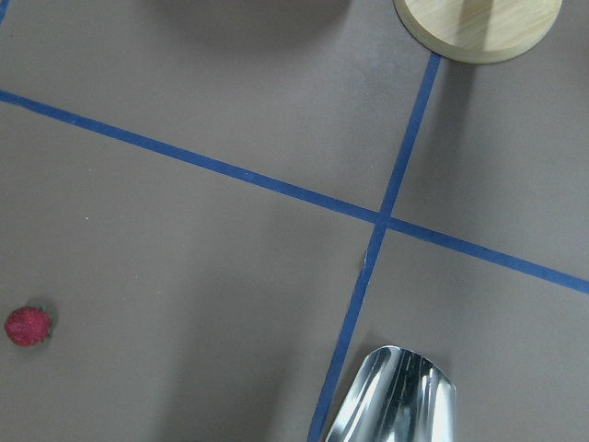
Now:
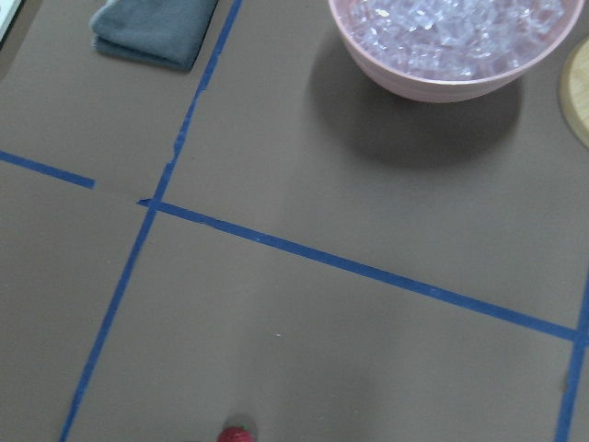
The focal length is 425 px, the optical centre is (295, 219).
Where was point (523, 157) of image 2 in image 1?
[347, 45]
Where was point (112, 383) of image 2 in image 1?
out of view
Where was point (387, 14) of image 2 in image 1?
out of view
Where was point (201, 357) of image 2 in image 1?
[5, 240]
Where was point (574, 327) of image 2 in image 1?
[377, 209]
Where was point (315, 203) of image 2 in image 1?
[135, 86]
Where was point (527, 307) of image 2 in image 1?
[335, 190]
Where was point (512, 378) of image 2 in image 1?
[313, 258]
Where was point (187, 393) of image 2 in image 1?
out of view
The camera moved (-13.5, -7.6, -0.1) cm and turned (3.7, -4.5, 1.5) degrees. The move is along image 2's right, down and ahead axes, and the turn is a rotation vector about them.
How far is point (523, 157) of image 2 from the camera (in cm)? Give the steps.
Match in image 1: (347, 45)
Lens distortion: small
Corrected for the turn = (347, 45) rotated by (-3.7, 4.5, -1.5) degrees = (375, 73)
Disparity in x = 375 - 523 = -148 px
Pixels from centre = 375 - 295 = 80 px
Depth = (focal length * move right - pixels from centre * move ahead) / disparity = (425 * (-13.5) - 80 * (-0.1)) / (-148) = (-5737.5 - (-8)) / (-148) = -5729.5 / (-148) = 38.7 cm
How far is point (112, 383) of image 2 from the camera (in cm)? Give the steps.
Match in image 1: out of view, so can't triangulate
Estimated depth ≈ 38.8 cm
